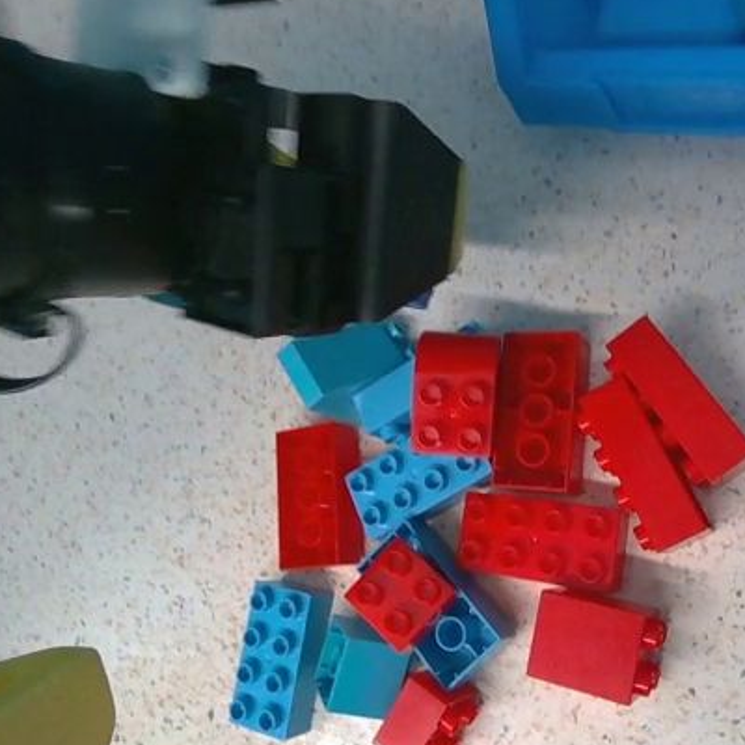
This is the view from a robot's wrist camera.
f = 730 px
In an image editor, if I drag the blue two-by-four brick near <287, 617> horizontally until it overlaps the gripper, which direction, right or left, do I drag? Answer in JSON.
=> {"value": "right"}
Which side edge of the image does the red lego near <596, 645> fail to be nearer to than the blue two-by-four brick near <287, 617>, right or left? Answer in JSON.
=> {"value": "left"}
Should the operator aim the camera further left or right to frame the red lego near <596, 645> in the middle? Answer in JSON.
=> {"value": "right"}
